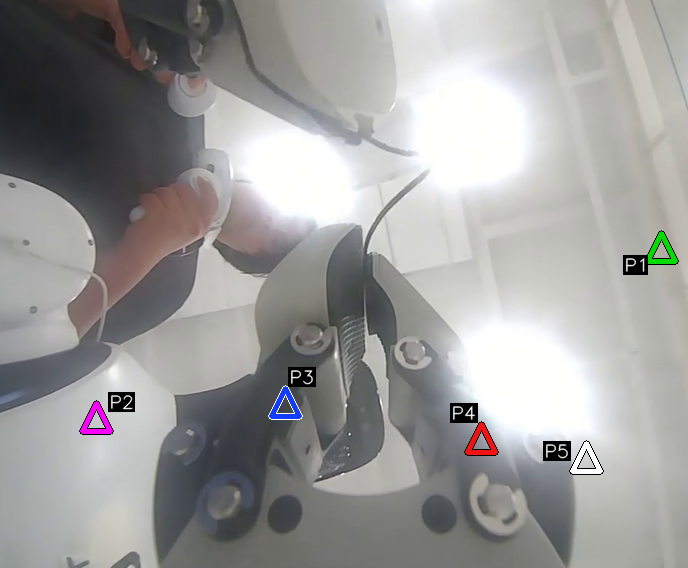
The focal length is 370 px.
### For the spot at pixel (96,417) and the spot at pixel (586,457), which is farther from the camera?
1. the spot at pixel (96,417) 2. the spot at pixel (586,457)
2.

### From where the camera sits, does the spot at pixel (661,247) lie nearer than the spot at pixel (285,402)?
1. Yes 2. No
2.

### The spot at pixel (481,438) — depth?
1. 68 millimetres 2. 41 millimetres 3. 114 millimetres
1.

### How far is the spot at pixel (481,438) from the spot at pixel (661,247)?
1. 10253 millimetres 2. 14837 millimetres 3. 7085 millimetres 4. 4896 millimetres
4.

